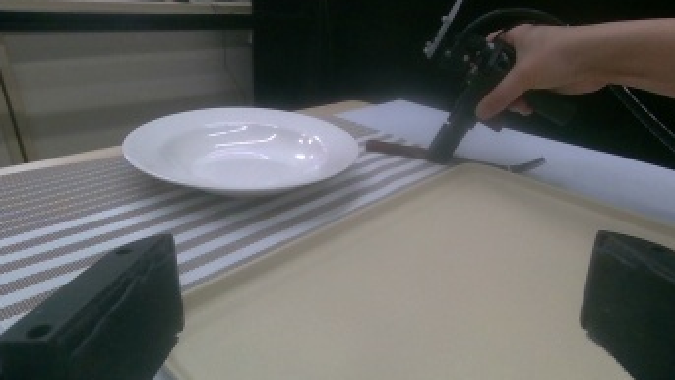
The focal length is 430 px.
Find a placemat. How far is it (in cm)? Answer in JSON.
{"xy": [38, 213], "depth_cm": 32.6}
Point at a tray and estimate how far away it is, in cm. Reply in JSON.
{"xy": [433, 312], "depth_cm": 26.0}
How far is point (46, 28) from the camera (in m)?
0.93
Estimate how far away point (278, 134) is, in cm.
46.8
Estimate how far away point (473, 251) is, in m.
0.33
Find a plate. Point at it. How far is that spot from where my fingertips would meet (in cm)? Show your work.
Where the fingertips would meet: at (375, 251), depth ≈ 11.4 cm
Plate: at (241, 146), depth ≈ 45.4 cm
Ahead = object depth - fingertip depth = 45.4 - 11.4 = 34.0 cm
Right of the fingertips ≈ -11.3 cm
Down from the fingertips ≈ -8.8 cm
Distance = √(ahead² + right² + down²) = √(34.0² + (-11.3)² + (-8.8)²) = 36.9 cm
